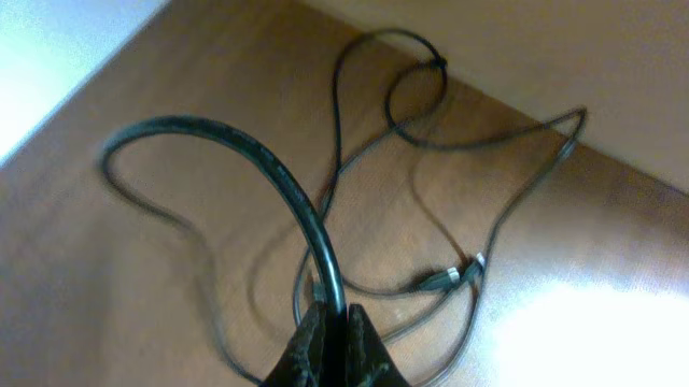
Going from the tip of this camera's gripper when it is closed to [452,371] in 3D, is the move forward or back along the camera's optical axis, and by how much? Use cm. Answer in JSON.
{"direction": "forward", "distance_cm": 23.8}

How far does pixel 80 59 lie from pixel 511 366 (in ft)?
1.983

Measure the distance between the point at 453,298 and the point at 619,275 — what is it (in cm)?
17.5

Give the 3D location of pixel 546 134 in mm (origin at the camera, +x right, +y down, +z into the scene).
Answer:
(244, -69, 413)

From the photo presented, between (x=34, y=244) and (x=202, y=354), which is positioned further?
(x=34, y=244)

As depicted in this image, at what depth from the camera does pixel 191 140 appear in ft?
1.394

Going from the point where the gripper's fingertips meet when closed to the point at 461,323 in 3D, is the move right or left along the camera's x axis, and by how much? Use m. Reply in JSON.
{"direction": "right", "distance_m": 0.120}

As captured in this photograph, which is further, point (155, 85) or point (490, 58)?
point (155, 85)

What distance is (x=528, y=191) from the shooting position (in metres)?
0.390

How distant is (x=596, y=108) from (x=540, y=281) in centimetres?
19.5

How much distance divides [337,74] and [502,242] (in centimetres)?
28.2

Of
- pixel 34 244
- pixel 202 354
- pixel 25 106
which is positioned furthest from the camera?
pixel 25 106

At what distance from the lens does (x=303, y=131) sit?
424 millimetres

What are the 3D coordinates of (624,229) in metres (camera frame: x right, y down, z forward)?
(0.306, 0.040, 0.373)

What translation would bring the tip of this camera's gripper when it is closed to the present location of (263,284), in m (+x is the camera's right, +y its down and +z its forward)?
(-0.082, 0.061, 0.271)

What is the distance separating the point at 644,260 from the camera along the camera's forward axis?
0.362 m

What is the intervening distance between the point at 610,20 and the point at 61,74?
0.594 metres

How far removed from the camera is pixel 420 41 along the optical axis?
0.445 metres

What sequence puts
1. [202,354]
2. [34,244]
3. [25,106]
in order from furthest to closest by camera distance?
[25,106], [34,244], [202,354]

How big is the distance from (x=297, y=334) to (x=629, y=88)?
1.356 ft

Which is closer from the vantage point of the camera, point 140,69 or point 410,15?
point 410,15

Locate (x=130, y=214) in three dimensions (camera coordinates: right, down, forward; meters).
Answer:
(-0.240, 0.025, 0.395)

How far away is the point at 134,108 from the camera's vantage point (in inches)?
17.41

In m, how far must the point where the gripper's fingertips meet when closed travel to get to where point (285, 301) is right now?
0.281

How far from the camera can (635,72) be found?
32.3cm

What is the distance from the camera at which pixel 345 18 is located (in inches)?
18.85

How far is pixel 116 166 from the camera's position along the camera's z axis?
1.364 ft
